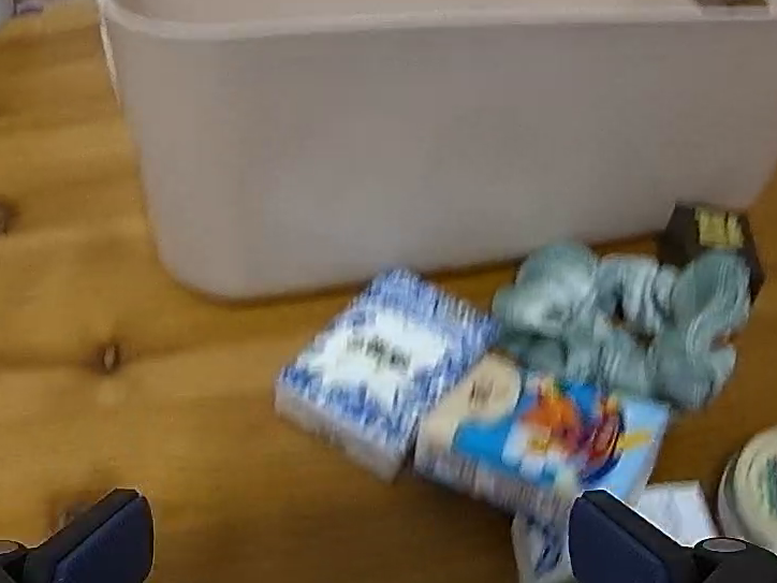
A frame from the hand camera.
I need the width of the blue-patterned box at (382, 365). Approx. 45mm
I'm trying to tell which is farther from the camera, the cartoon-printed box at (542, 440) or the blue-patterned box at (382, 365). The blue-patterned box
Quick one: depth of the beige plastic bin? Approx. 221mm
